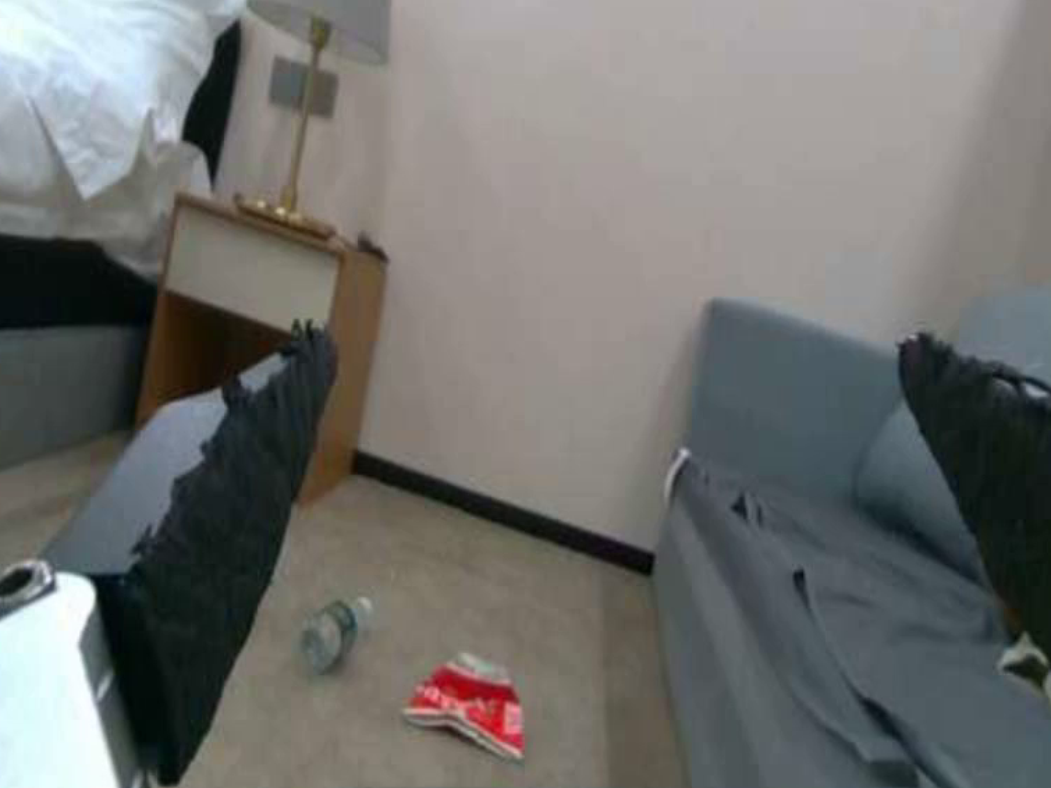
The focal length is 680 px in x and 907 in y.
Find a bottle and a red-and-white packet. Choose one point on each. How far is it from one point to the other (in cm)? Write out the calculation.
Bottle: at (333, 628), depth ~ 97.7 cm
Red-and-white packet: at (468, 698), depth ~ 98.0 cm
Offset in the image plane ~ 20.9 cm
Depth offset = 98.0 - 97.7 = 0.3 cm
Total distance = sqrt(offset in the image plane**2 + depth offset**2) = sqrt(20.9**2 + 0.3**2) = 20.9 cm
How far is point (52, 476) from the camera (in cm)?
125.8
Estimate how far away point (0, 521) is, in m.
1.060
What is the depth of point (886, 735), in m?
0.470
